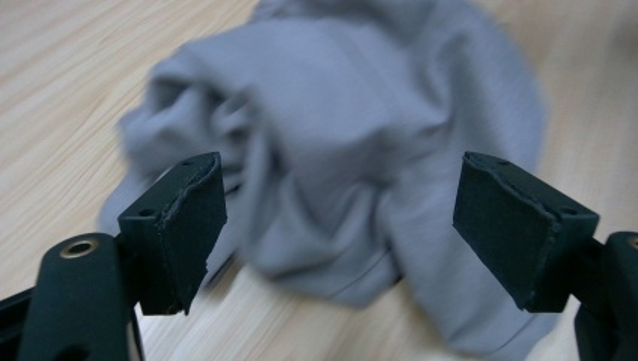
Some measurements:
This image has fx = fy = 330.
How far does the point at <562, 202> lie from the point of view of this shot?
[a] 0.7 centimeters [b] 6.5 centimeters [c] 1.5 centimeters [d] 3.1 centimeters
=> b
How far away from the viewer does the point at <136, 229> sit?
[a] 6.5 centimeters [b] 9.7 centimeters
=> a
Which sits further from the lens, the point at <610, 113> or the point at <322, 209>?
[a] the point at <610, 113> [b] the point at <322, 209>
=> a
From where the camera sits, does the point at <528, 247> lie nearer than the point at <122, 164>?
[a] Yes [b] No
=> a
